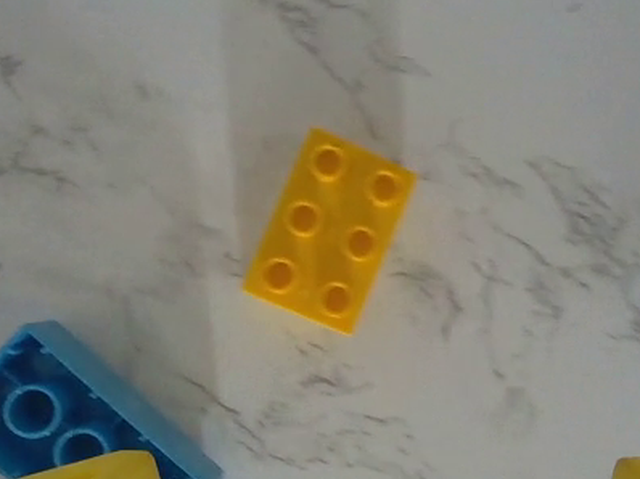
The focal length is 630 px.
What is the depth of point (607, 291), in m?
0.20
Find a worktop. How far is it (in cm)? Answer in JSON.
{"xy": [639, 151], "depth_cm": 20.2}
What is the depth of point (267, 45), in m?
0.18
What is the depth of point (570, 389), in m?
0.20
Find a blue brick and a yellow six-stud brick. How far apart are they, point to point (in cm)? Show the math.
Blue brick: pixel (73, 428), depth: about 15.5 cm
Yellow six-stud brick: pixel (330, 232), depth: about 16.6 cm
Gap in the image plane: about 8.0 cm
Depth gap = 16.6 - 15.5 = 1.1 cm
Distance = sqrt(gap in the image plane^2 + depth gap^2) = sqrt(8.0^2 + 1.1^2) = 8.1 cm
